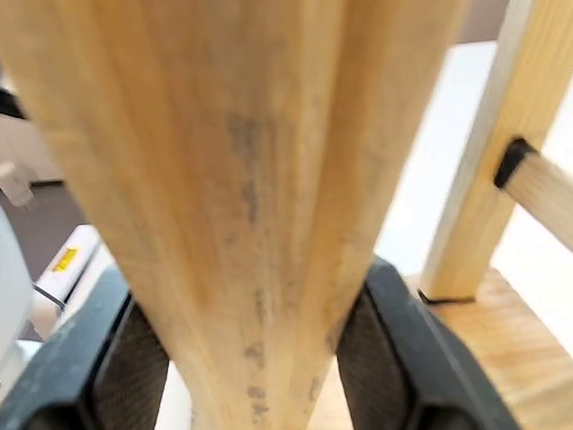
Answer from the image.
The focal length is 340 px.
Q1. How far is the spot at pixel (323, 363) from me, looking through this camera?
a: 4.4 cm
b: 15.6 cm
c: 29.3 cm
d: 8.3 cm
A1. d: 8.3 cm

Q2. How far away from the viewer does the spot at pixel (68, 322) sit?
a: 1.2 cm
b: 2.7 cm
c: 5.9 cm
d: 0.6 cm
A2. c: 5.9 cm

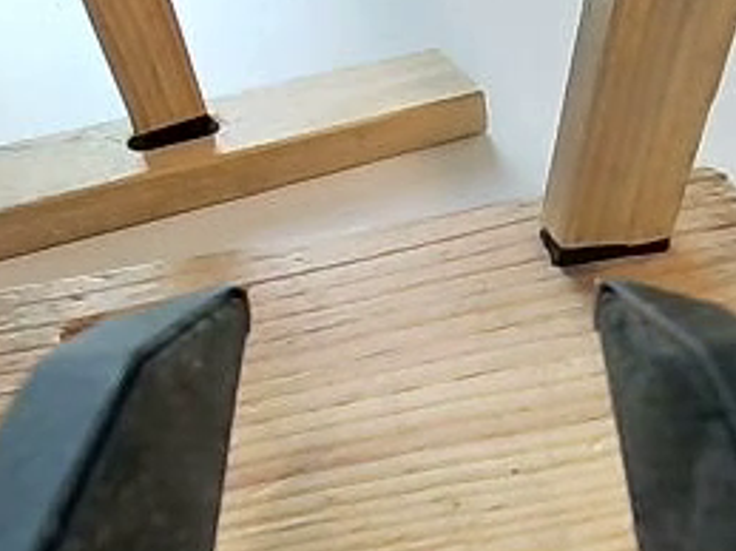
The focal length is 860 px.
Q3. How far is the spot at pixel (149, 390) from me, looking through this camera?
a: 3.7 cm
b: 7.8 cm
A3. b: 7.8 cm

Q4. How far away from the viewer does the spot at pixel (430, 44) sit?
a: 24.8 cm
b: 35.1 cm
A4. b: 35.1 cm

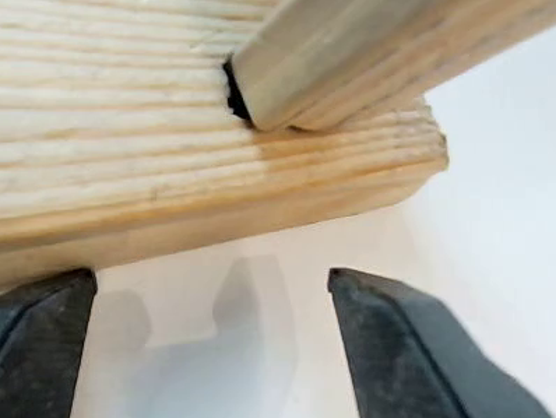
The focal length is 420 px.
Q5. How far is the spot at pixel (429, 13) from me, looking through this camera?
a: 14.9 cm
b: 7.1 cm
A5. b: 7.1 cm

Q6. How far away from the viewer does the spot at pixel (387, 214) sit?
a: 9.1 cm
b: 15.2 cm
A6. b: 15.2 cm

